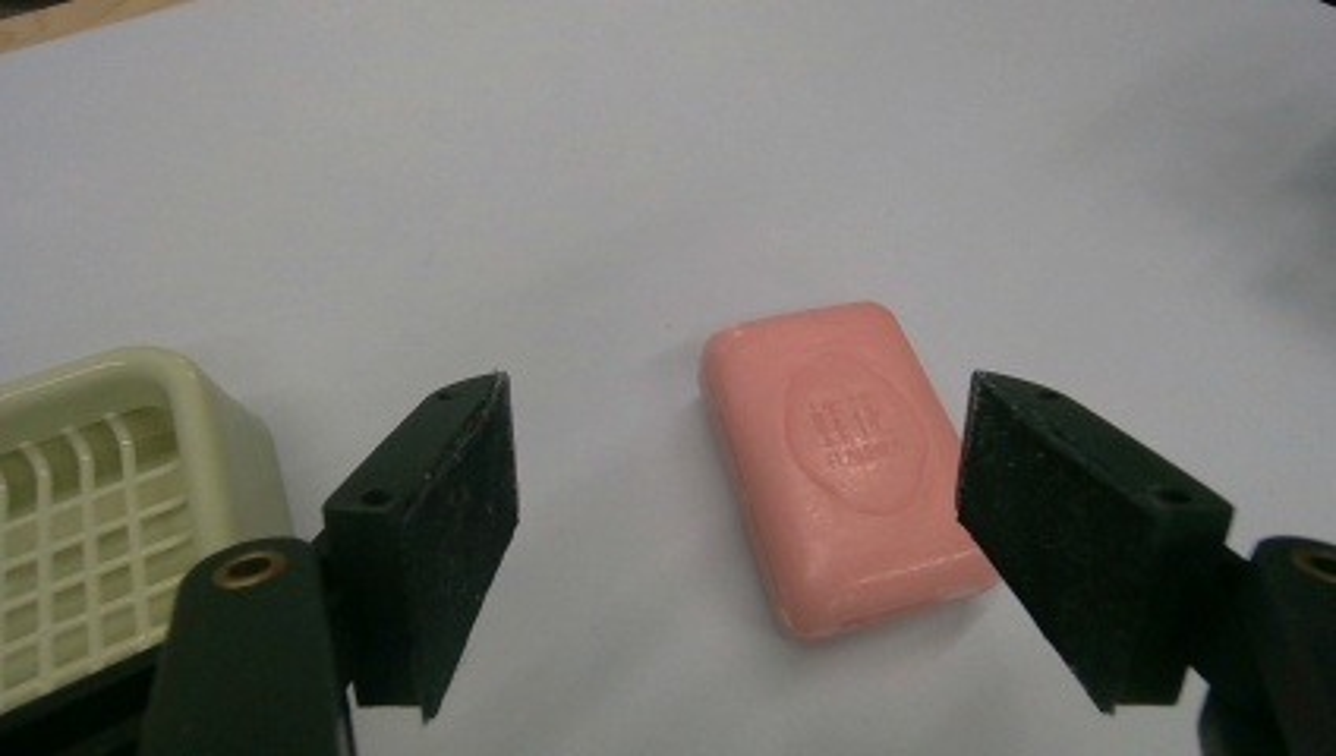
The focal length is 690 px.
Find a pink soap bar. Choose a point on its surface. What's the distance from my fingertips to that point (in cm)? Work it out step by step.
Where the fingertips would meet: at (726, 423), depth ~ 11.4 cm
Pink soap bar: at (833, 423), depth ~ 15.9 cm
Ahead = object depth - fingertip depth = 15.9 - 11.4 = 4.5 cm
Right of the fingertips ~ 2.9 cm
Down from the fingertips ~ 0.3 cm
Straight-line distance = sqrt(ahead**2 + right**2 + down**2) = sqrt(4.5**2 + 2.9**2 + 0.3**2) = 5.4 cm
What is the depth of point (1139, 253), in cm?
23.1
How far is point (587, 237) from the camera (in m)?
0.23
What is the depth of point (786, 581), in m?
0.14
